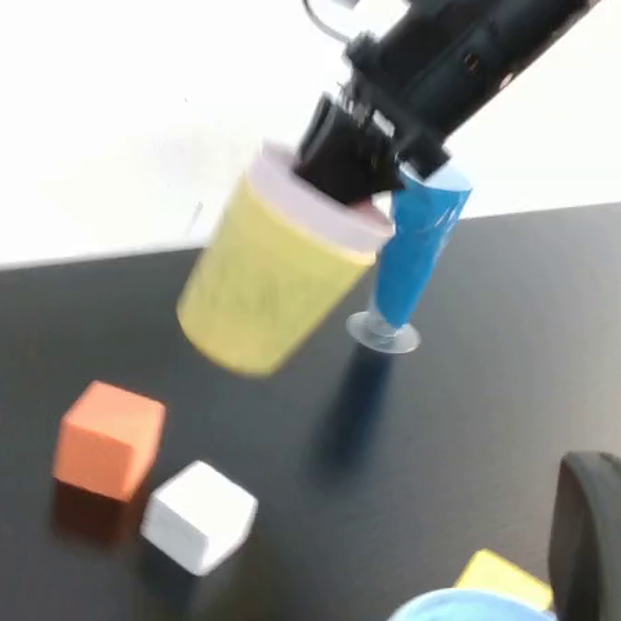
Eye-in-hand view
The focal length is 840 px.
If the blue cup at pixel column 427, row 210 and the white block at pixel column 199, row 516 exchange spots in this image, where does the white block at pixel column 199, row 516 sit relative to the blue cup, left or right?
Right.
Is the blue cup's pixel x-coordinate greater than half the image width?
Yes.
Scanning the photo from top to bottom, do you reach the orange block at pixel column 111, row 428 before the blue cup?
No.
